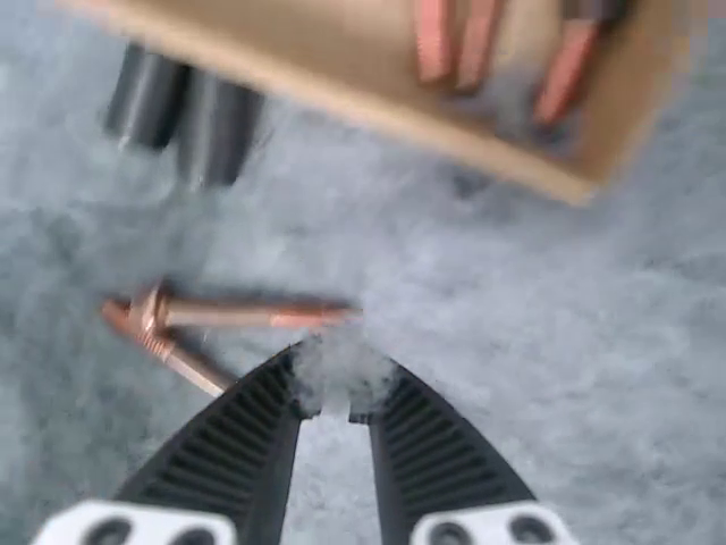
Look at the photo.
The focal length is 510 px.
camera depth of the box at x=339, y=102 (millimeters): 133
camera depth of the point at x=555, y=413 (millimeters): 186
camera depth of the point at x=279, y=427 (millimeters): 103
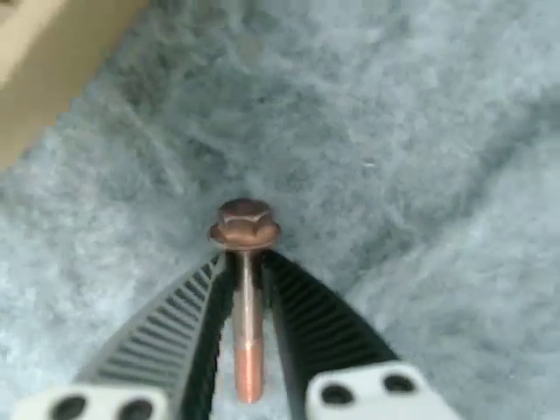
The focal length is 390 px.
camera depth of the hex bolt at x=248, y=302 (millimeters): 123
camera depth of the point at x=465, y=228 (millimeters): 127
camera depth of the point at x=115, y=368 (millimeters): 80
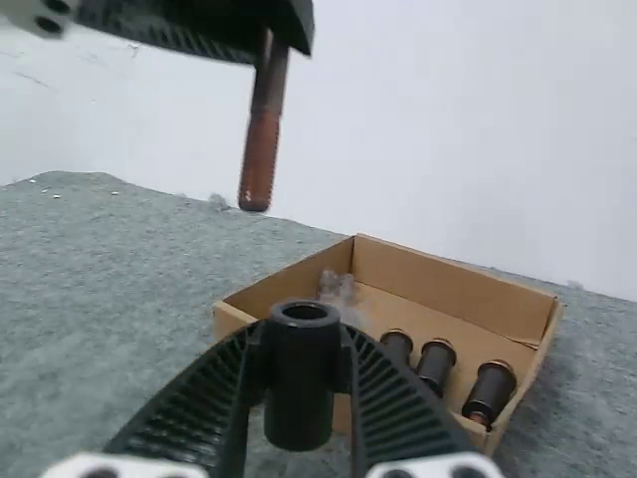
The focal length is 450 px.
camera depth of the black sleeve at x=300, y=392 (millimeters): 114
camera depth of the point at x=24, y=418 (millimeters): 222
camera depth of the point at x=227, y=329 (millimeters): 247
